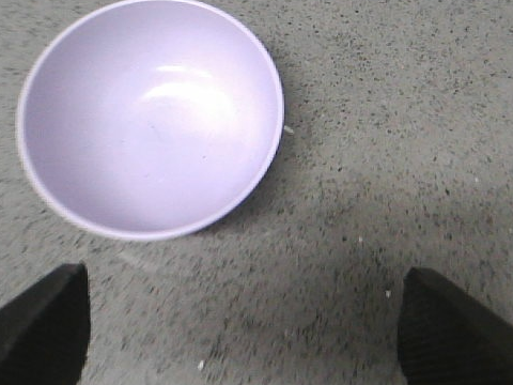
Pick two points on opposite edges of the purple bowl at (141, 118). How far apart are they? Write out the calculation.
Real size ≈ 13.5 cm
Edge pixels: (17, 118), (282, 118)
Size in the image = 282 − 17 = 265 px
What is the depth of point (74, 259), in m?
0.302
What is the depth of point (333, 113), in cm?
33.0
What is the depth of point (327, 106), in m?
0.332
